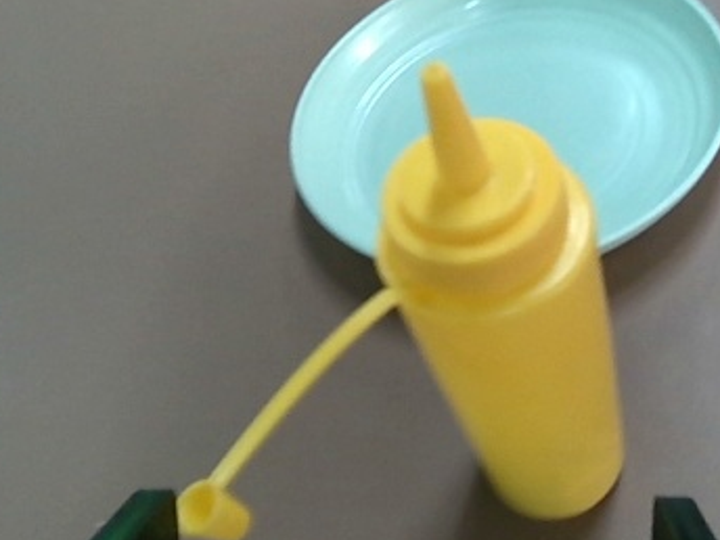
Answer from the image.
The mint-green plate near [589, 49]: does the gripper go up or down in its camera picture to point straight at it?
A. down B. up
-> B.
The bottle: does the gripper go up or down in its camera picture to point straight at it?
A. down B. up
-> B.
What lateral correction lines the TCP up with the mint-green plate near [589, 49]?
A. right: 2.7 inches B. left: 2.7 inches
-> A.
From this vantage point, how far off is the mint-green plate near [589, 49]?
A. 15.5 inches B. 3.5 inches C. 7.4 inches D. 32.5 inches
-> A.
